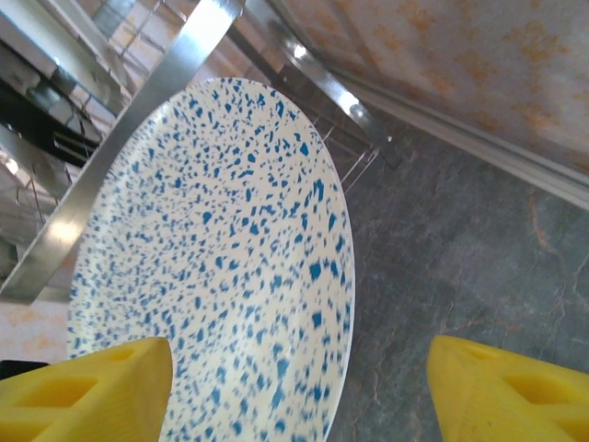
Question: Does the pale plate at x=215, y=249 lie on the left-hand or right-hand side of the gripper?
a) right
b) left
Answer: b)

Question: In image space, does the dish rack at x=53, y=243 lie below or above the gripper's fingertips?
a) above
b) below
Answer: a)

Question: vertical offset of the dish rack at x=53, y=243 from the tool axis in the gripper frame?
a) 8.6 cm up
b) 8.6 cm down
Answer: b)

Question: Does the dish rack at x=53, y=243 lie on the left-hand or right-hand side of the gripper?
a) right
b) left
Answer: b)

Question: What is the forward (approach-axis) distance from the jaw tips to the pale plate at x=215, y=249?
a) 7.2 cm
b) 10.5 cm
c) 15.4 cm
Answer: b)

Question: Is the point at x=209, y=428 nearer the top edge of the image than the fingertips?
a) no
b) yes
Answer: a)

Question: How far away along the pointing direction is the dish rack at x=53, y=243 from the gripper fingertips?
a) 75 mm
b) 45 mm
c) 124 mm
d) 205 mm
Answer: d)

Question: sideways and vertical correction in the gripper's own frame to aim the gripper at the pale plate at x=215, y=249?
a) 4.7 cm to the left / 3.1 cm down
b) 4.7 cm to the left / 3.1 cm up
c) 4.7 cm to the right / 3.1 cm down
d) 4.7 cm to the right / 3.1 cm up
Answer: a)

